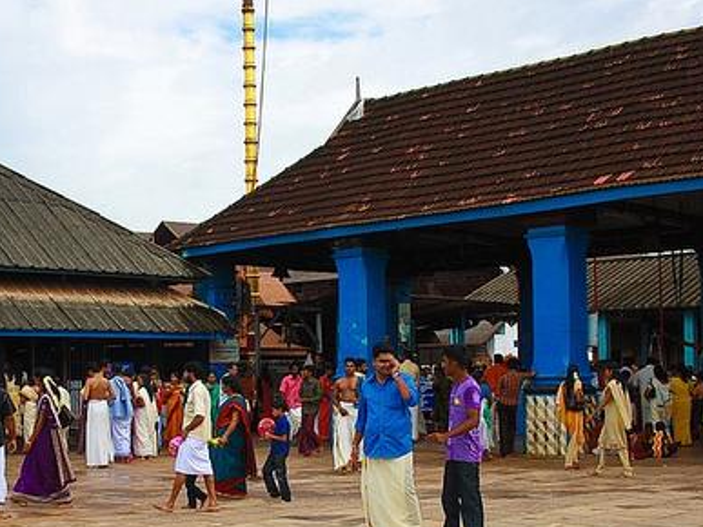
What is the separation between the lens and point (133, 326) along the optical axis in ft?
79.7

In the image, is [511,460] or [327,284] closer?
[511,460]

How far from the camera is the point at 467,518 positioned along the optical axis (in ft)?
33.0

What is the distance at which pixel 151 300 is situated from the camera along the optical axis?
25.8m

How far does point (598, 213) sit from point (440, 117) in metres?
5.02

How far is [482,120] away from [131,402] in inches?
314

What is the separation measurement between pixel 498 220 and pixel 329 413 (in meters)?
4.49

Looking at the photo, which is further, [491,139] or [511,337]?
[511,337]

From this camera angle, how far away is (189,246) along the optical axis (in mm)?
26362

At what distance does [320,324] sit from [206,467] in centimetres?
2401

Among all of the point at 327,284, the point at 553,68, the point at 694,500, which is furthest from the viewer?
the point at 327,284

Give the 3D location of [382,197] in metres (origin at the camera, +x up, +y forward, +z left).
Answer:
(1.17, 22.94, -0.54)

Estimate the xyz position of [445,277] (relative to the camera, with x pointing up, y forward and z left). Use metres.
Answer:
(-0.50, 48.21, -3.49)

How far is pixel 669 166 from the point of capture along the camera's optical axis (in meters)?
18.6

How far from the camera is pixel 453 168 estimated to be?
73.5 ft

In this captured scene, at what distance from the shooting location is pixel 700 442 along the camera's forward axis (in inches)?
896

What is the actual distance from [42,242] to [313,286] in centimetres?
1693

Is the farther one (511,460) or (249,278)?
(249,278)

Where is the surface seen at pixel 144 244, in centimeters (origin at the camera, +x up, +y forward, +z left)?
(40, 2704, 434)

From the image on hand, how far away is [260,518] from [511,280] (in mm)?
26634

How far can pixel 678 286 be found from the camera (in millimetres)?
30580

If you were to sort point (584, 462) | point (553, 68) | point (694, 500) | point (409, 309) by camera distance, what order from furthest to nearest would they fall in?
point (409, 309), point (553, 68), point (584, 462), point (694, 500)

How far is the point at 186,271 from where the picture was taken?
26631mm
